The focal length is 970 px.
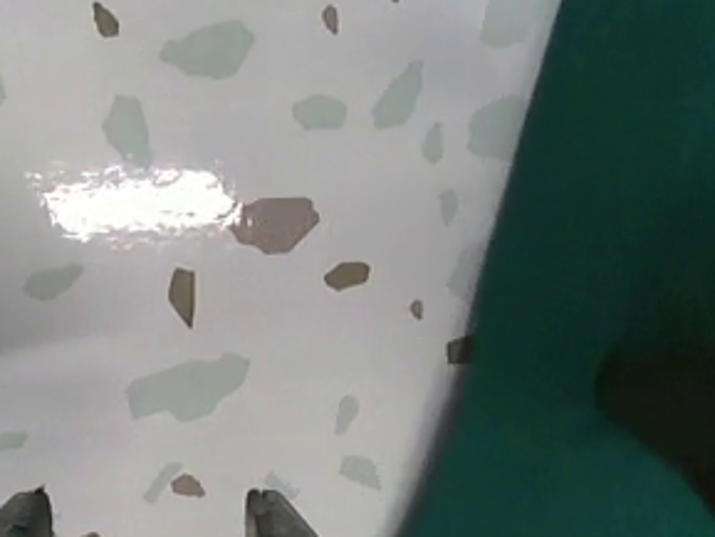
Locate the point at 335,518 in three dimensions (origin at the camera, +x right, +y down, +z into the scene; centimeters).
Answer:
(-0.5, 5.8, 22.4)

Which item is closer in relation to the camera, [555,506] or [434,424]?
[434,424]

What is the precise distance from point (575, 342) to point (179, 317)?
0.337 ft

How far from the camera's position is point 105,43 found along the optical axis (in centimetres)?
15.8

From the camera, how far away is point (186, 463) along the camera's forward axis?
0.197 metres

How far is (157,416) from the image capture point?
189 millimetres

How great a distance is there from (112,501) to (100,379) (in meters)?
0.029

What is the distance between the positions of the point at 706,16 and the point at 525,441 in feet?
0.340

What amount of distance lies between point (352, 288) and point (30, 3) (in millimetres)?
86

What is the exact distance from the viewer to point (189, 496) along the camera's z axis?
0.655ft

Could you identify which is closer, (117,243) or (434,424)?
(117,243)

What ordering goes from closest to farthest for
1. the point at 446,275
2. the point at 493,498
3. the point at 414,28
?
the point at 414,28
the point at 446,275
the point at 493,498

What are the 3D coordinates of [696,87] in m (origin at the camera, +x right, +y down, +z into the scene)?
(0.073, -0.039, 0.228)

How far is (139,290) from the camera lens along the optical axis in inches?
6.97

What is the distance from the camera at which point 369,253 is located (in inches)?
7.91

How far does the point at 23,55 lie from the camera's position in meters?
0.152

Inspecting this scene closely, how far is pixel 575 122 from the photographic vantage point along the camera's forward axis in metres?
0.214

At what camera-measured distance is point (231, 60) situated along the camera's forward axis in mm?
171

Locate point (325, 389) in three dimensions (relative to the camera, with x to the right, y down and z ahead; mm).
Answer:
(-7, 26, 208)

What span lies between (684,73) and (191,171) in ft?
0.374

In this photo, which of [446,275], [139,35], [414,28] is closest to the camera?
[139,35]

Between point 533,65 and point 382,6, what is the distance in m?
0.038
